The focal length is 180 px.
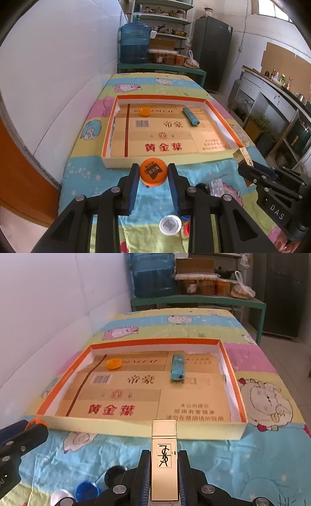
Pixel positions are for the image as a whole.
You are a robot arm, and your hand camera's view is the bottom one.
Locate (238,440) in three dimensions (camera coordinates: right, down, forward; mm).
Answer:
(104, 72, 191)

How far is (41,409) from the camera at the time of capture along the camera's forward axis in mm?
238

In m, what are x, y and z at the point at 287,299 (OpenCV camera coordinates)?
(1.432, -0.999, 1.418)

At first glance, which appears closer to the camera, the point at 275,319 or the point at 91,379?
the point at 91,379

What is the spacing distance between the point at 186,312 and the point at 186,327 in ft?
0.611

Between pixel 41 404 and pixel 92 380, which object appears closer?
pixel 41 404

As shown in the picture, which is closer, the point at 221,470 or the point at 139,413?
the point at 221,470

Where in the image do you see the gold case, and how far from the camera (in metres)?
(164,459), 0.106 metres

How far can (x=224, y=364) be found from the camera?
0.986 feet

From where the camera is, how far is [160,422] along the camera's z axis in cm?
12.6

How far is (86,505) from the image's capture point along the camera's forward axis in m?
0.062

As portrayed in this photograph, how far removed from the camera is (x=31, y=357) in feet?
1.041

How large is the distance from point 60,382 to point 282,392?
403 millimetres

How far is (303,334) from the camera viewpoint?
62.65 inches

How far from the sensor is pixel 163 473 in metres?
0.099

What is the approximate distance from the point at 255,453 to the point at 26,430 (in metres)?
0.248

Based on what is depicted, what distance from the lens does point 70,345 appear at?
45.9 centimetres

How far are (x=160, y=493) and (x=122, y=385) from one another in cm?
22.4
